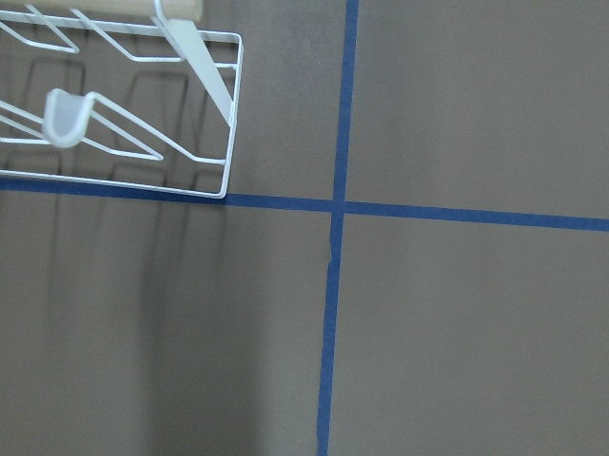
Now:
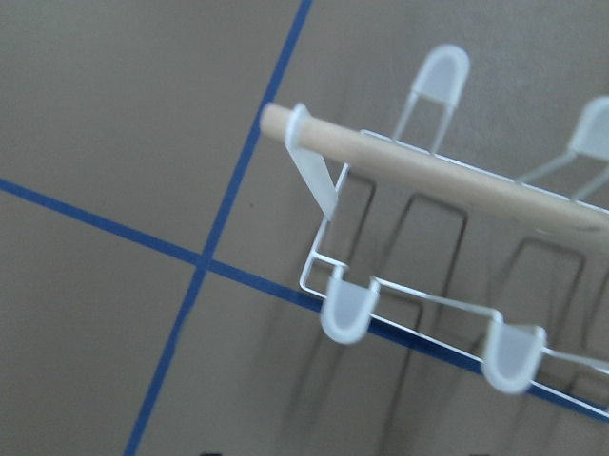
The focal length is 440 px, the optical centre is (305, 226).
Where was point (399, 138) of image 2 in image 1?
out of view
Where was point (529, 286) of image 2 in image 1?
[147, 112]
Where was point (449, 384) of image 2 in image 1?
[97, 212]
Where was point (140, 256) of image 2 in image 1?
out of view
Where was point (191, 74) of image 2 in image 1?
out of view
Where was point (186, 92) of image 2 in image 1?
out of view
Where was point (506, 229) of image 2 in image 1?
[120, 68]
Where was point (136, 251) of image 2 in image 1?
out of view
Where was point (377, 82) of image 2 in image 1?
out of view
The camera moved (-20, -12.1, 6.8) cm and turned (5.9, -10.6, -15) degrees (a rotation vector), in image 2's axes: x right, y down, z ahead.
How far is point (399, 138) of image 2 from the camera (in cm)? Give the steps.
Match in image 1: out of view, so can't triangulate
Depth by eye ≈ 35.8 cm
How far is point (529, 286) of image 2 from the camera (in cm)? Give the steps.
Match in image 1: (147, 112)
Lens distortion: small
With the camera's turn undone = (147, 112) rotated by (-5.9, 10.6, 15) degrees = (262, 138)
Shift in x = 262 − 529 = -267 px
Pixels from centre = 262 − 305 = -43 px
Depth = (focal length × move right − pixels from centre × move ahead) ÷ shift = (440 × (-20) − (-43) × 6.8) ÷ (-267) = (-8800 − (-292.4)) ÷ (-267) = -8507.6 ÷ (-267) = 31.9 cm
